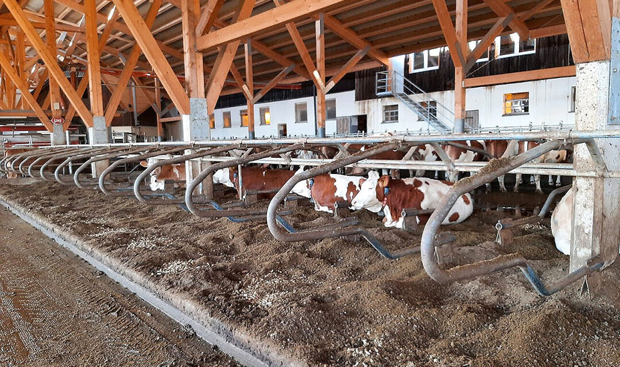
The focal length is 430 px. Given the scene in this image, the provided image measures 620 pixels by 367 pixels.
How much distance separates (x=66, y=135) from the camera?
12.7 metres

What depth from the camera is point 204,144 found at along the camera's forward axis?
5496 millimetres

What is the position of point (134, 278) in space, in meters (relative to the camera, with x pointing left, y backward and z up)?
(1.54, -3.79, -0.83)

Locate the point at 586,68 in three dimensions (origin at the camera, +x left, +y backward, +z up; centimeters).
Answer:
(-185, -291, 77)

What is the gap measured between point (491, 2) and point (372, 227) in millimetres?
7473

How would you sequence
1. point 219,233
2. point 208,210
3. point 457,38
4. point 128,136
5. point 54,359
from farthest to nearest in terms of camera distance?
point 128,136
point 457,38
point 219,233
point 208,210
point 54,359

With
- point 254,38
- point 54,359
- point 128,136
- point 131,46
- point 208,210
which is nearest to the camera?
point 54,359

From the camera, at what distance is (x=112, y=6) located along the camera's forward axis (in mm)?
14367

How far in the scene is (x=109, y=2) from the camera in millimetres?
13797

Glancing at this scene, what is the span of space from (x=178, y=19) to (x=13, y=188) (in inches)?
284

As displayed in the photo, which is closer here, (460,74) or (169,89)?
(169,89)

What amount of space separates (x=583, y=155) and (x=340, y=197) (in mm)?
3977

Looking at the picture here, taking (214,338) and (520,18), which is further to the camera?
(520,18)

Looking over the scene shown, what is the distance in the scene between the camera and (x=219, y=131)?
3019 cm

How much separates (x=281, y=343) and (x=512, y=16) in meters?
11.1

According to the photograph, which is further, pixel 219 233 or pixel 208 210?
pixel 219 233

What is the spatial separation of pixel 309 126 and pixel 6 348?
21.1 metres

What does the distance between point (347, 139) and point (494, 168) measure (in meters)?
1.76

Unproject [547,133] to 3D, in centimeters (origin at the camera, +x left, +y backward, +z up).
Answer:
(-135, -246, 28)

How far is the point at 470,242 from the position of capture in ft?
14.5

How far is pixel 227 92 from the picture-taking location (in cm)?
2341

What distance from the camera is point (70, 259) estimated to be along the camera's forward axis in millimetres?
4715

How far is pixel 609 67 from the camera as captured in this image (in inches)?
112
